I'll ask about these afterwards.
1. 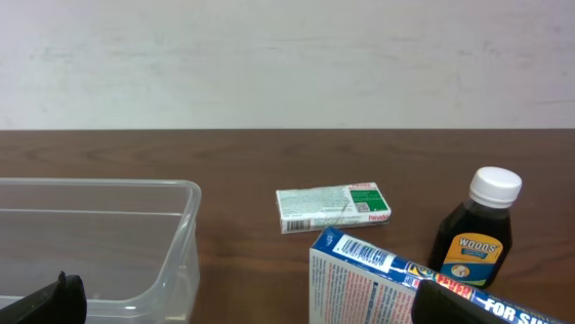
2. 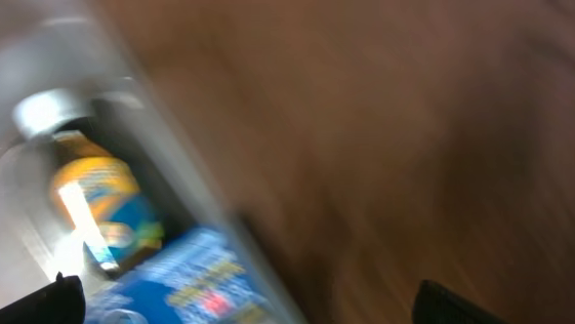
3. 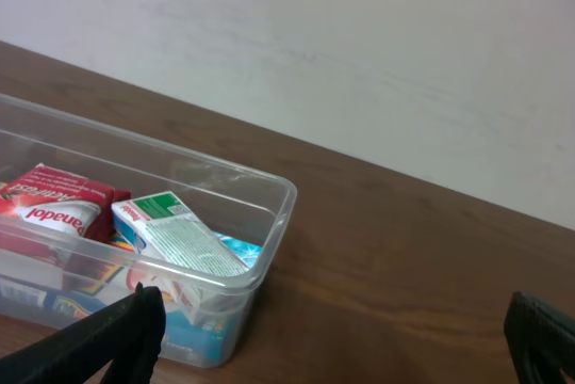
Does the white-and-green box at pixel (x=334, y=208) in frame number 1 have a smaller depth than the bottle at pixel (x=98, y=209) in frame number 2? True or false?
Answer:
False.
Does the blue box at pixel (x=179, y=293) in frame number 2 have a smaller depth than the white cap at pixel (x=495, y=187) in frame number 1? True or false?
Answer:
True.
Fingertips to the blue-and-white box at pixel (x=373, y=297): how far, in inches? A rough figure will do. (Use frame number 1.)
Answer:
About 5 in.
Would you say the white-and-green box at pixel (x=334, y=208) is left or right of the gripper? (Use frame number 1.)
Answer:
Right.
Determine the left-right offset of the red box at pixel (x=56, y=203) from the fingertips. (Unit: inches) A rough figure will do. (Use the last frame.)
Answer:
Left by 7 in.
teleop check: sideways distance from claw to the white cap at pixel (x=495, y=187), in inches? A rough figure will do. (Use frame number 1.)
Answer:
Right by 7 in.
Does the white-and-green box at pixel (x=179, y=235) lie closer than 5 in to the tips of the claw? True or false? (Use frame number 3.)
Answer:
False.
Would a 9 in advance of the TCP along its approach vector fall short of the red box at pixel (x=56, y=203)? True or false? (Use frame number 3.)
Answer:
False.
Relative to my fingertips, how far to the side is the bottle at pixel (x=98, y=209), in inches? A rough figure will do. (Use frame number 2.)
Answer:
Left by 3 in.
